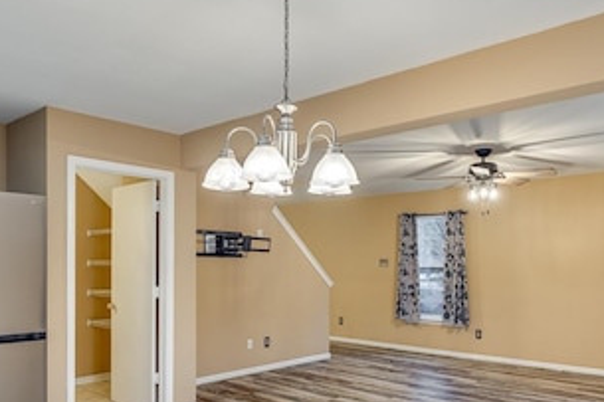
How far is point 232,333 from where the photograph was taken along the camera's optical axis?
6452 millimetres

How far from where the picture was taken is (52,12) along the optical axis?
106 inches

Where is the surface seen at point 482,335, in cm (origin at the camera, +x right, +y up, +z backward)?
(266, -201, -754)

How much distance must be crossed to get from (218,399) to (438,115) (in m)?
3.77

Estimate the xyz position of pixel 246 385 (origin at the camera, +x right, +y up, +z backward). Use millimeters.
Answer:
(-643, -2180, -5989)

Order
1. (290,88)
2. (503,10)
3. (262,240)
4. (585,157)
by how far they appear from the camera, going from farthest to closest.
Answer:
1. (262,240)
2. (585,157)
3. (290,88)
4. (503,10)

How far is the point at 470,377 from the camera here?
6369 mm

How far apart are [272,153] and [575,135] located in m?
3.76

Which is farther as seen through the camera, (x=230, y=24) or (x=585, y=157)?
(x=585, y=157)

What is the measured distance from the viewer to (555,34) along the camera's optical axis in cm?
274

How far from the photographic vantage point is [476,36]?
9.42 ft

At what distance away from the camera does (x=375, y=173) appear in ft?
22.2

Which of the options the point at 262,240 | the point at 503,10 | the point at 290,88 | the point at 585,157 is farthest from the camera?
the point at 262,240

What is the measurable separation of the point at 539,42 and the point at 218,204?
4324mm

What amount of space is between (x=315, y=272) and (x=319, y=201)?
2.24 m

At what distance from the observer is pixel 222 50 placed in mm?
3102

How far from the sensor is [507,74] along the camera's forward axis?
114 inches

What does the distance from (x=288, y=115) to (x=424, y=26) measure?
0.97 metres

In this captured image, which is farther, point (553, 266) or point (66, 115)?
point (553, 266)

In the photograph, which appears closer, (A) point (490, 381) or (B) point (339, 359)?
(A) point (490, 381)

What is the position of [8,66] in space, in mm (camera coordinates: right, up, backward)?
(-1777, 790, -3383)

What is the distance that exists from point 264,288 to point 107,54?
13.8 feet

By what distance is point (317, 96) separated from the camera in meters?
3.84
